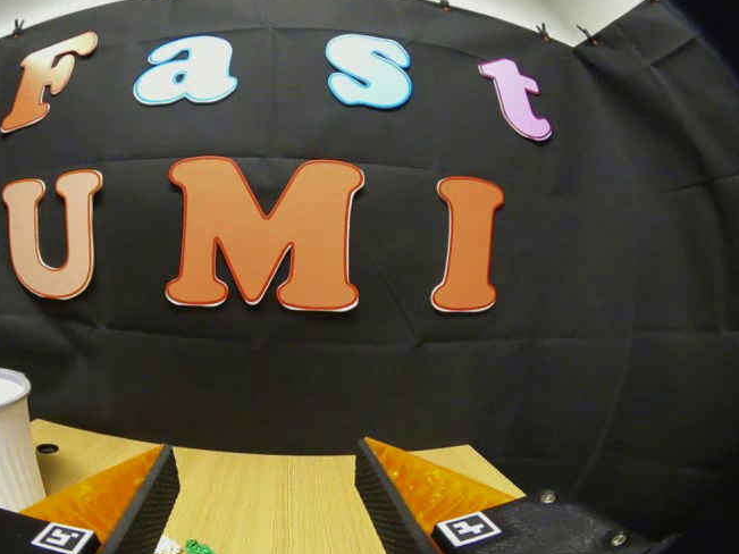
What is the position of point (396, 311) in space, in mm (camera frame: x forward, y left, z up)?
(605, -47, -64)

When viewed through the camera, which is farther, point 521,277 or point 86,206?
point 521,277

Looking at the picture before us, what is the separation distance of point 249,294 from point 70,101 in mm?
594

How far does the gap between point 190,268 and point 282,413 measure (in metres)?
0.33

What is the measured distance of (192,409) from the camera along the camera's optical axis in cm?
55.5

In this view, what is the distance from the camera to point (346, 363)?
596 millimetres

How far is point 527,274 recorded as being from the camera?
0.65 meters

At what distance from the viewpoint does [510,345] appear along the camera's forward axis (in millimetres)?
652

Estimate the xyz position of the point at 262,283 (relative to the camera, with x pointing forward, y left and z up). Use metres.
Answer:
(0.554, 0.167, -0.011)

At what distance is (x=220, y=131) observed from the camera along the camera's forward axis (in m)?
0.53

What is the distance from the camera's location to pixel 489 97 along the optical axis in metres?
0.64

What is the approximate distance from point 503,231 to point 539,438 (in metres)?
0.52

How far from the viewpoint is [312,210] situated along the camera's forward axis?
562mm

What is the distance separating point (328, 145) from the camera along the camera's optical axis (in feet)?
1.86

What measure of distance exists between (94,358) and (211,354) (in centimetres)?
23.8

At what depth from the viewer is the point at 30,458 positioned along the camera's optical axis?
0.26 metres

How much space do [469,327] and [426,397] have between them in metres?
0.16

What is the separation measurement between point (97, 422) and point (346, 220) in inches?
25.84

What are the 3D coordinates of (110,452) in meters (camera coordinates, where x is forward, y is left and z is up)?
(0.486, 0.463, -0.395)
